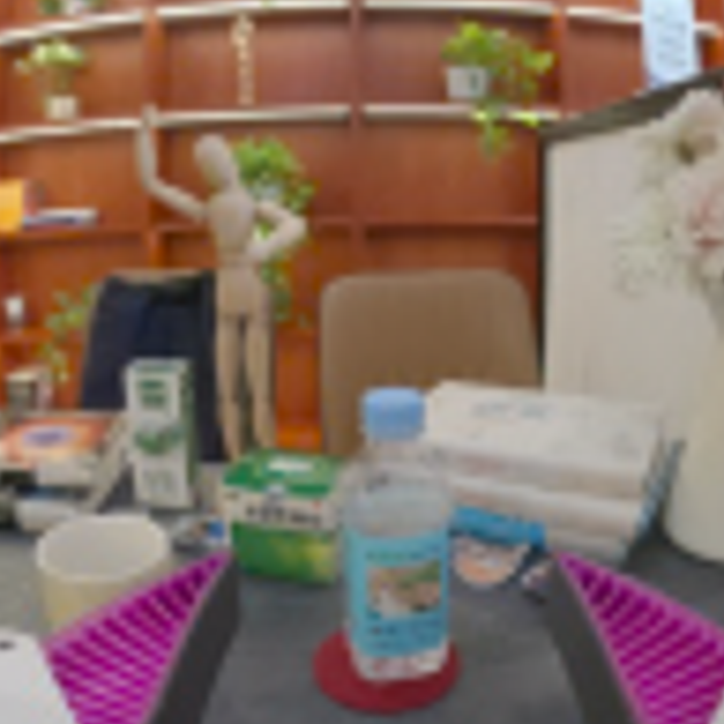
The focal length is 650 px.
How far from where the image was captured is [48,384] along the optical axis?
265.9 cm

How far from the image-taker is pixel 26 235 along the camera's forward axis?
2.477 m

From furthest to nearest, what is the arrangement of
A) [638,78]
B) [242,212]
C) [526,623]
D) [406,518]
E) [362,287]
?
[638,78] > [362,287] > [242,212] > [526,623] > [406,518]

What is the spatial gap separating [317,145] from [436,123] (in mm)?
482

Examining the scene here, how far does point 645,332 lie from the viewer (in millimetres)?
930

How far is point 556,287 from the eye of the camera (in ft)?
4.485

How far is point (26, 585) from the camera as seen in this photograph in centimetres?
43.0

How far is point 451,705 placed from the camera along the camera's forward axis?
33.3 centimetres

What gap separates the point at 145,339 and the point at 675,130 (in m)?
1.001

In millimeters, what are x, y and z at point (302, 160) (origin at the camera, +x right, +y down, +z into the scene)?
(-240, -789, 2481)

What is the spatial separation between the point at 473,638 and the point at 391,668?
8.2 cm

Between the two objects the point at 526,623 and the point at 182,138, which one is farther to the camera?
the point at 182,138

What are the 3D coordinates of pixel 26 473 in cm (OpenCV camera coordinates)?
(-30.4, 10.7, 53.0)

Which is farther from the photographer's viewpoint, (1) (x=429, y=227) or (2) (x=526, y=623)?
(1) (x=429, y=227)

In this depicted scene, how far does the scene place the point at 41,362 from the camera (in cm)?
273.6

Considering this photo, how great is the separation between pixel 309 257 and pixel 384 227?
32.2cm

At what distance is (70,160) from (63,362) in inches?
34.03

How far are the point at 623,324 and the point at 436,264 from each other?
5.228ft

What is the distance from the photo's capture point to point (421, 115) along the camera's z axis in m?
2.372

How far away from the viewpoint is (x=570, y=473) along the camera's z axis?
46.9 cm

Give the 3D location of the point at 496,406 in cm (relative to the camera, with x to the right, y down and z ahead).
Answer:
(12.3, 4.3, 59.4)

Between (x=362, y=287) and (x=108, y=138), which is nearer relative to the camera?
(x=362, y=287)

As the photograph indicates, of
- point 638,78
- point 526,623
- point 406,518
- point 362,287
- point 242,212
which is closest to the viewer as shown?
point 406,518
